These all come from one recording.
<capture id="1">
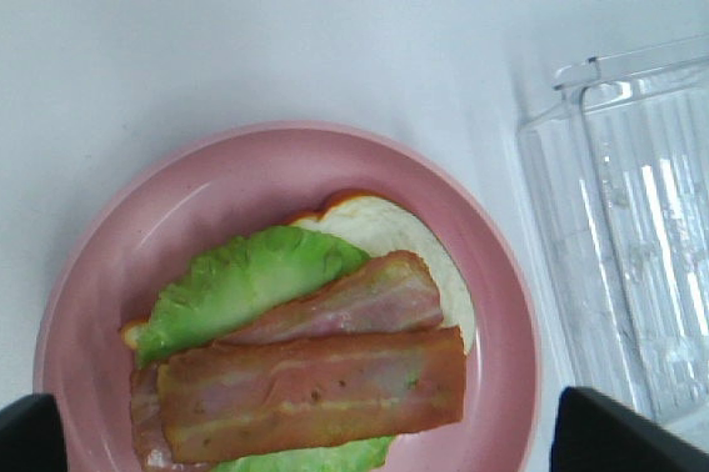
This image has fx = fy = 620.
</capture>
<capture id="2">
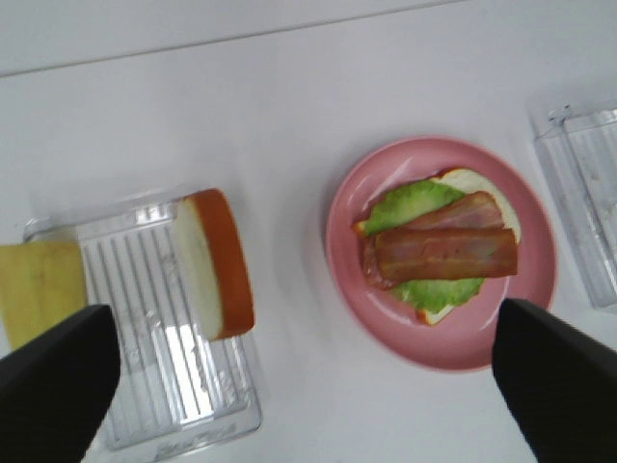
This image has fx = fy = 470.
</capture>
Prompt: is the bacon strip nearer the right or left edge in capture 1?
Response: left

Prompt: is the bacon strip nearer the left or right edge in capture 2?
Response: right

